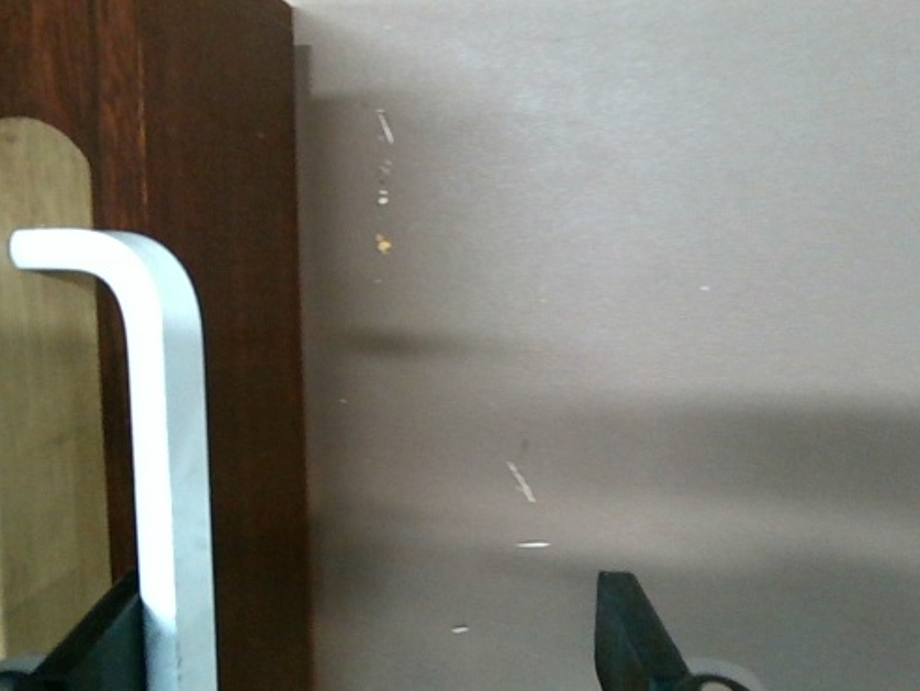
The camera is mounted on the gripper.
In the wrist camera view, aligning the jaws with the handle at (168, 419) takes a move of 38 millimeters to the left and 46 millimeters up.
